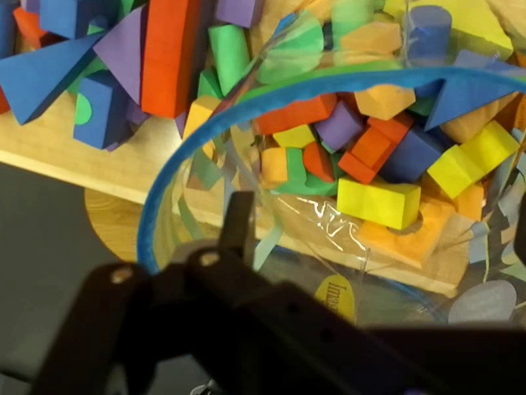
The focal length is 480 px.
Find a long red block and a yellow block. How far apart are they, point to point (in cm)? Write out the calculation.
Long red block: at (173, 41), depth ≈ 46.5 cm
Yellow block: at (378, 204), depth ≈ 47.8 cm
Gap across the image ≈ 25.6 cm
Depth gap = 47.8 − 46.5 = 1.3 cm
Distance = √(gap across the image² + depth gap²) = √(25.6² + 1.3²) = 25.6 cm
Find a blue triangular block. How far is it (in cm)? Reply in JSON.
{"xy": [462, 101], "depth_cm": 40.9}
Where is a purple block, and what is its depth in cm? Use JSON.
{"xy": [339, 126], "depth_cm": 46.5}
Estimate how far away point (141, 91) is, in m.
0.50
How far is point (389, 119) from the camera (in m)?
0.45
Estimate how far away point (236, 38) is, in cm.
49.6
